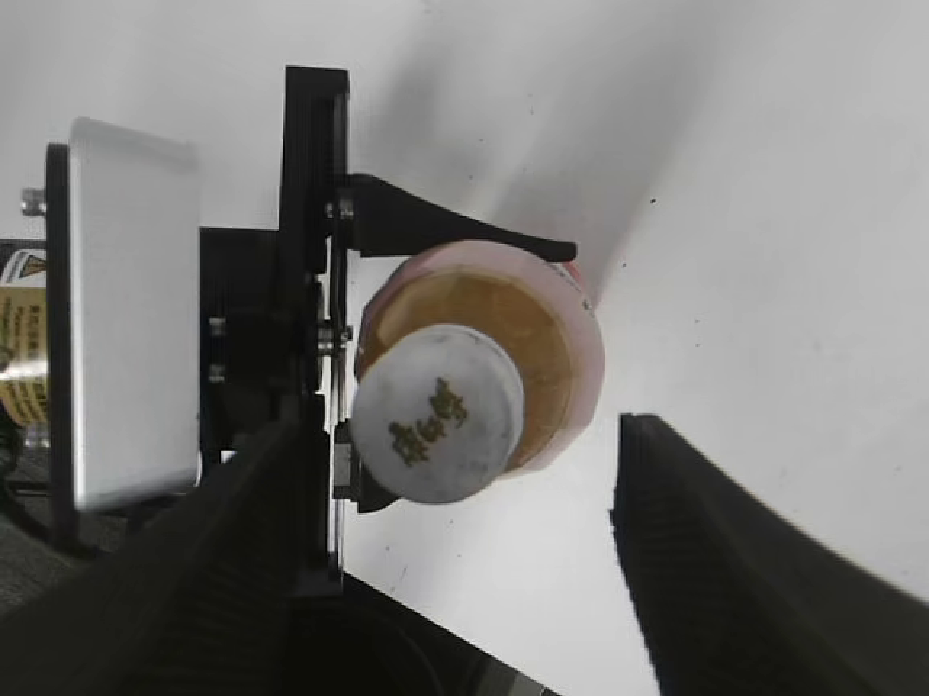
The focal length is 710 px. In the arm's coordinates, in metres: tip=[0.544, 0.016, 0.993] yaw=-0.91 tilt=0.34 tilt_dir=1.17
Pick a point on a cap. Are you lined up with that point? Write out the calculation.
Cap: pixel (436, 413)
Going straight down, the gripper lands at: (461, 470)
Error right in the picture ~ 0.000 m
Error up in the picture ~ 0.015 m
Picture right, in the arm's axes = (cos(yaw), sin(yaw)) = (cos(-0.91), sin(-0.91)) = (0.614, -0.790)
Picture up, in the arm's axes = (-sin(yaw), cos(yaw)) = (0.790, 0.614)
Move = error right * picture right + error up * picture up = 0.000 * (0.614, -0.790) + 0.015 * (0.790, 0.614) = (0.012, 0.009) m
Goal = tip + move = (0.544, 0.016) + (0.012, 0.009) = (0.556, 0.025) m
Length of the move = sqrt(0.012**2 + 0.009**2) = 0.015 m
Lined up (within 0.02 m)? 0.015 < 0.02, so yes
